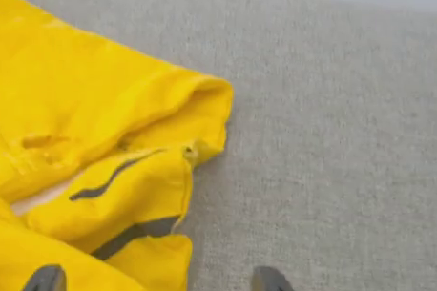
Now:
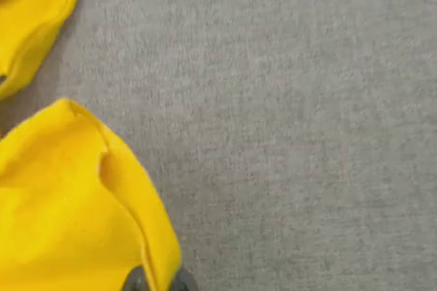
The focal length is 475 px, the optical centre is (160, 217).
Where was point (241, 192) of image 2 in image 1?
out of view
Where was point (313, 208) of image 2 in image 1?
out of view
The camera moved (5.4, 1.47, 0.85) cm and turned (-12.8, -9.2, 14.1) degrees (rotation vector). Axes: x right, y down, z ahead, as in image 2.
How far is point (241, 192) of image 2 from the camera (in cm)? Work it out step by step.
Match in image 1: out of view, so can't triangulate
Estimated depth: about 14.7 cm
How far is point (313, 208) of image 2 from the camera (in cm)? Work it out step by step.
Match in image 1: out of view, so can't triangulate
Estimated depth: about 14.1 cm
